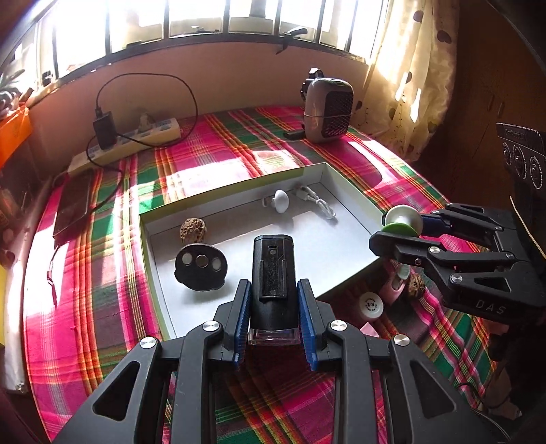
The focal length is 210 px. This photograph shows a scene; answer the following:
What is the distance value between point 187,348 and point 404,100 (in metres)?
0.910

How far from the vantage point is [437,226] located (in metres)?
0.131

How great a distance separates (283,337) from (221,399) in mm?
90

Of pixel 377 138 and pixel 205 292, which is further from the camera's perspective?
pixel 377 138

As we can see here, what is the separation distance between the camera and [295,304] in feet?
0.352

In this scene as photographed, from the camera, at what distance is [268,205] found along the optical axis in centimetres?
25.4

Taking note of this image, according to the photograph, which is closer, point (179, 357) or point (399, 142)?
point (179, 357)

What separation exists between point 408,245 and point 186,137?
41.0 cm

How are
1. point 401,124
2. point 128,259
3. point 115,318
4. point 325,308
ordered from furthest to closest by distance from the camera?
point 401,124 → point 128,259 → point 115,318 → point 325,308

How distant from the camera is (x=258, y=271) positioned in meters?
0.117

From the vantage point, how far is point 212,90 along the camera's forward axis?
0.422 metres

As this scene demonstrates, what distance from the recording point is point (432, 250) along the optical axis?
10.2 cm

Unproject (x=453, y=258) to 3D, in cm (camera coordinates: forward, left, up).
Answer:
(8.9, -10.5, -1.5)

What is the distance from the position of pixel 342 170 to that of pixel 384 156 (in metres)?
0.165

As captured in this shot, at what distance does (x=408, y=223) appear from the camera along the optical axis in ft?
0.454

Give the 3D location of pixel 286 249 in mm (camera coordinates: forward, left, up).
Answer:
(128, -8, -11)

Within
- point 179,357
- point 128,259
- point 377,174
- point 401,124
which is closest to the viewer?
point 179,357

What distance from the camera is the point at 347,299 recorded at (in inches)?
7.35

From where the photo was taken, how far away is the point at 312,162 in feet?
1.105

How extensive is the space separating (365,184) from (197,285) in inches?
11.34

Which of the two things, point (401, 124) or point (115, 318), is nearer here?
point (115, 318)

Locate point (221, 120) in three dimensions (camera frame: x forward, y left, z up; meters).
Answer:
(0.433, 0.121, 0.262)

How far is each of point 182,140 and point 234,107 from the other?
8.60 inches
